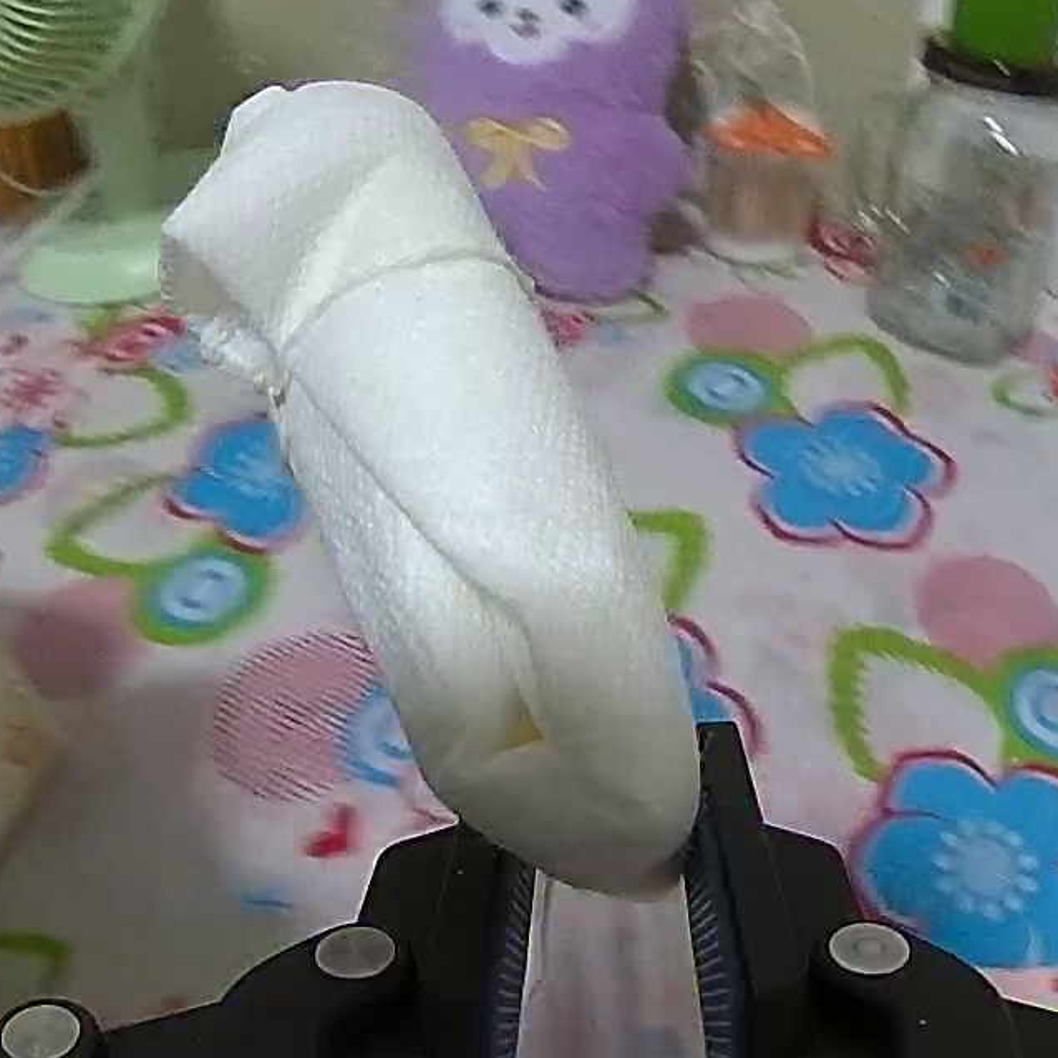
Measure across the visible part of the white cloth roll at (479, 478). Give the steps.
True size ≈ 2.5 cm
Edge pixels: (332, 558), (583, 423)
Size in pixels = sqrt((583 - 332)^2 + (558 - 423)^2) = 285 px
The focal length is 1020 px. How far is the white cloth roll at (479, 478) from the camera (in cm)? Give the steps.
Depth = focal length * true size / size in pixels = 1020 * 2.5 / 285 = 8.9 cm
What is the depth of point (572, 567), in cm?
8.2
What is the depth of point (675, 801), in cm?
9.4
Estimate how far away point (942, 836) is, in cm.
25.9
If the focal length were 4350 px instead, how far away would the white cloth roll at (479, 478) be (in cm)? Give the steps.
Depth = focal length * true size / size in pixels = 4350 * 2.5 / 285 = 38.2 cm
